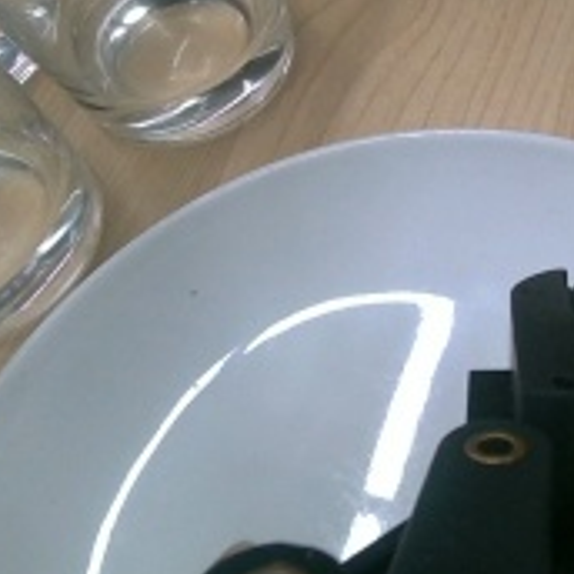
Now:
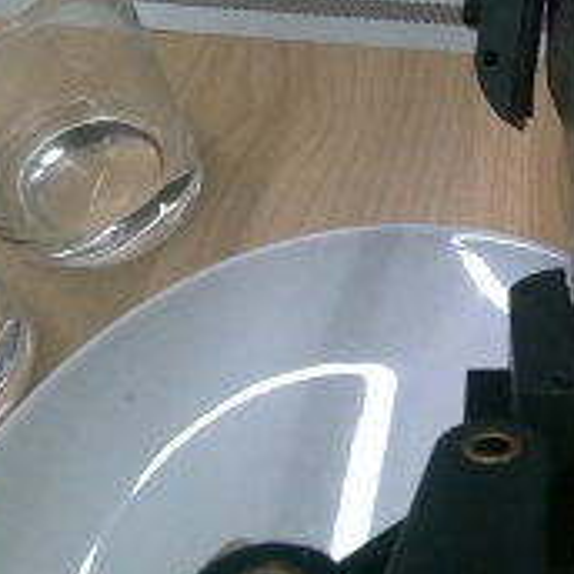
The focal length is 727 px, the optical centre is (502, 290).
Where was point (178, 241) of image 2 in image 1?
[261, 124]
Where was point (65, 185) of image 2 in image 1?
[145, 48]
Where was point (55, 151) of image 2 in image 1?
[138, 10]
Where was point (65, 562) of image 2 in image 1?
[114, 460]
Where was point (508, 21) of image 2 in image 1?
moved
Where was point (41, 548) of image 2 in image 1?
[91, 443]
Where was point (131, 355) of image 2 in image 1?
[200, 246]
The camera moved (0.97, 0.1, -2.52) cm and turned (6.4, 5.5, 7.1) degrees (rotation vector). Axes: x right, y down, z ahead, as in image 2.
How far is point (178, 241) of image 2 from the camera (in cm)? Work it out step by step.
Same point in image 1: (261, 124)
Lens distortion: small
Corrected for the turn = (261, 124) rotated by (-6.4, -5.5, -7.1) degrees = (171, 239)
Disparity in x = 171 − 178 = -7 px, too small to triangulate
Depth ≈ 22.4 cm
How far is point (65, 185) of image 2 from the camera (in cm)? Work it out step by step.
Same point in image 1: (145, 48)
Lens distortion: small
Corrected for the turn = (145, 48) rotated by (-6.4, -5.5, -7.1) degrees = (42, 175)
Disparity in x = 42 − 65 = -23 px
Pixels from centre = 42 − 502 = -460 px
Depth = (focal length × move right − pixels from centre × move ahead) / disparity = (727 × 0.97 − (-460) × (-2.52)) / (-23) = (705.19 − 1159.2) / (-23) = -454.01 / (-23) = 19.7 cm
